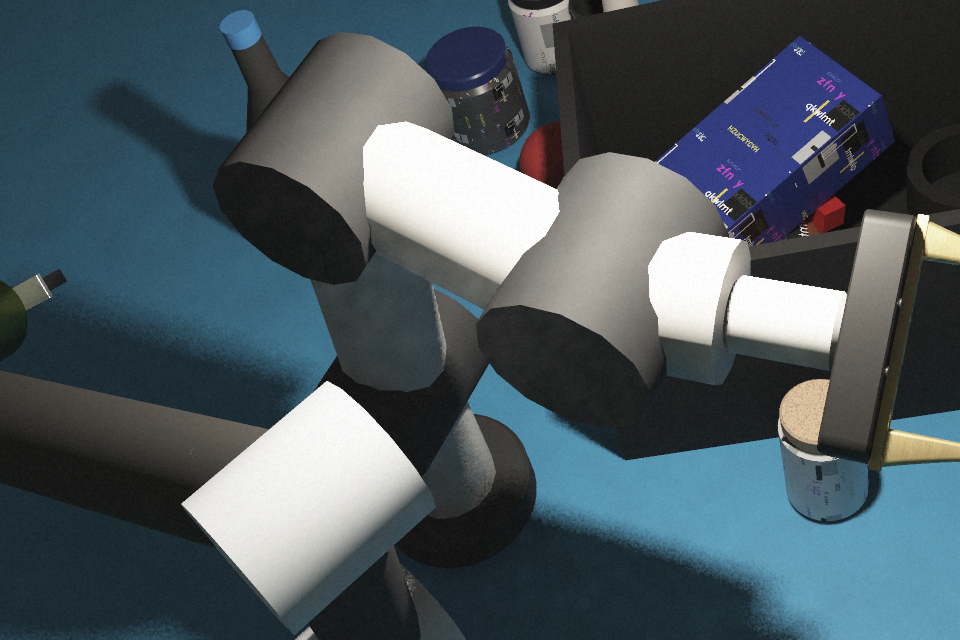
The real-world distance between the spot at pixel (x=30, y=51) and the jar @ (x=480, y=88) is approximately 719 millimeters.
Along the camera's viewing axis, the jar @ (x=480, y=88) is 1291 millimeters out.
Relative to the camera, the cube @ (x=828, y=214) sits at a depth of 1064 millimeters.
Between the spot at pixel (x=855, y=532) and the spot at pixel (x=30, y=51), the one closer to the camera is the spot at pixel (x=855, y=532).
